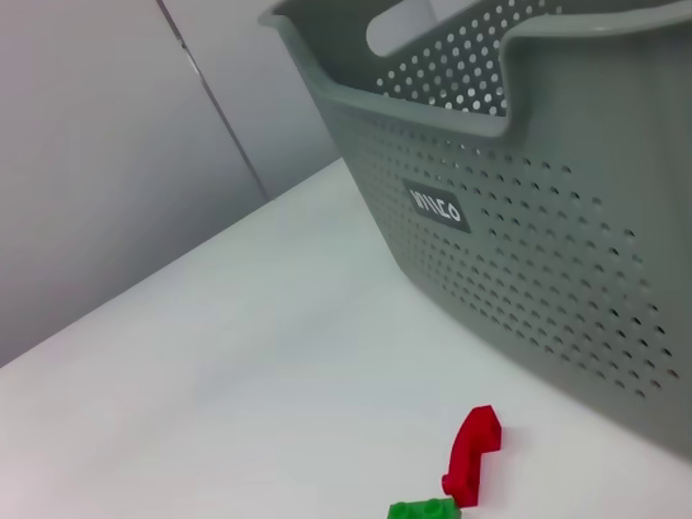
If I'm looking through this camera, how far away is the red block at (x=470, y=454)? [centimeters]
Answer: Its depth is about 35.6cm.
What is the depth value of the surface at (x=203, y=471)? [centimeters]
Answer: About 45.4cm.
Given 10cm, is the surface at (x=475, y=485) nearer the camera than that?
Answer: No
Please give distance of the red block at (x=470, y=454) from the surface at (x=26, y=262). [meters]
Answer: 0.599m
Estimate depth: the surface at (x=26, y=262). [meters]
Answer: It's roughly 0.806m from the lens.
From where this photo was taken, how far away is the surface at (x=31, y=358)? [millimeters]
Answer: 702mm.
